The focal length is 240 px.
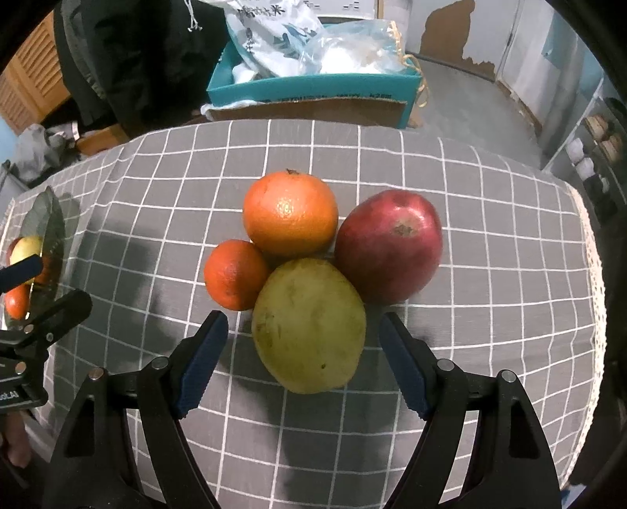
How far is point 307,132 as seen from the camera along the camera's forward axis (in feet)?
0.650

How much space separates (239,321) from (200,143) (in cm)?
17.7

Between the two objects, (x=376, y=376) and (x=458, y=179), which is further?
(x=458, y=179)

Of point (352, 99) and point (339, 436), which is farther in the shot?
point (352, 99)

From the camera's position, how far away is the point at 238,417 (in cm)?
14.0

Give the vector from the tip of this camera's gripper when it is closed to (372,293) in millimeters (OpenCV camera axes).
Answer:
(38, -14, 4)

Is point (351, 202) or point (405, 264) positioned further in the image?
point (351, 202)

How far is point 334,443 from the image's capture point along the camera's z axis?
0.129m

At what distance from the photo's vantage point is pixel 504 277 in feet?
0.518

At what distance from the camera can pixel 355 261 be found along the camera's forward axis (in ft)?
0.433

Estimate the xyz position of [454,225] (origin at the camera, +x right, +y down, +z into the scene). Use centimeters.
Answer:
(12.9, -2.4, 17.7)

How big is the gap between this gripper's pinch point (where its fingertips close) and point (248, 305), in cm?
4.0

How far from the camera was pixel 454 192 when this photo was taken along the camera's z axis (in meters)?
0.180

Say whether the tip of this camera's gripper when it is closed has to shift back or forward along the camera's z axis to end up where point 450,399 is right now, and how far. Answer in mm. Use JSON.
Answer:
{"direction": "back", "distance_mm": 75}

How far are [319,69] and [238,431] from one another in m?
0.476

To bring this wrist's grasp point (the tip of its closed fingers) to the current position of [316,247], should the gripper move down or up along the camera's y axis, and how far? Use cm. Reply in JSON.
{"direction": "up", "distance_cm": 4.0}

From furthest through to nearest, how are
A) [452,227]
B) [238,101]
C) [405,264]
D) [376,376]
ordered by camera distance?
[238,101], [452,227], [376,376], [405,264]

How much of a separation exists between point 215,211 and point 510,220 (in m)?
0.276

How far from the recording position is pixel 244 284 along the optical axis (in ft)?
0.459

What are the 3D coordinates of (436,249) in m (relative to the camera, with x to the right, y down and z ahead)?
(0.075, -0.002, 0.122)

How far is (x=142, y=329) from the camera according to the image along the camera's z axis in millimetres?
162

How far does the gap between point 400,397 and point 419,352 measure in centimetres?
9.1

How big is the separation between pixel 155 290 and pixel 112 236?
0.080 meters

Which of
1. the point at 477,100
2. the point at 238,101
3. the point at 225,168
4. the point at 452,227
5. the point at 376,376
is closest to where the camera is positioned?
the point at 376,376

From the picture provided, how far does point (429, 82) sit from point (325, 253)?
1.259m

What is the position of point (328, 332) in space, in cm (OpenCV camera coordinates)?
(1.2, 3.6, 10.7)

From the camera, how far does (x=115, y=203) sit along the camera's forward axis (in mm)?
194
